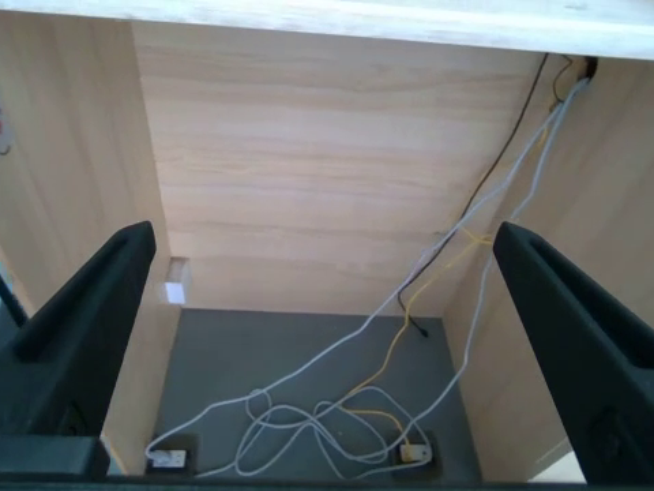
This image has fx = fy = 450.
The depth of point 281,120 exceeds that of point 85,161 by three hundred one millimetres.
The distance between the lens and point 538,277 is one hundred four millimetres.
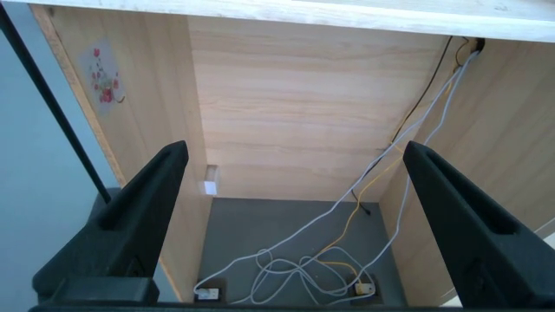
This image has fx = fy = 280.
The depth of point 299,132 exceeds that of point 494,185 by two hundred ninety-six millimetres.
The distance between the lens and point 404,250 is one thousand ninety-four millimetres.
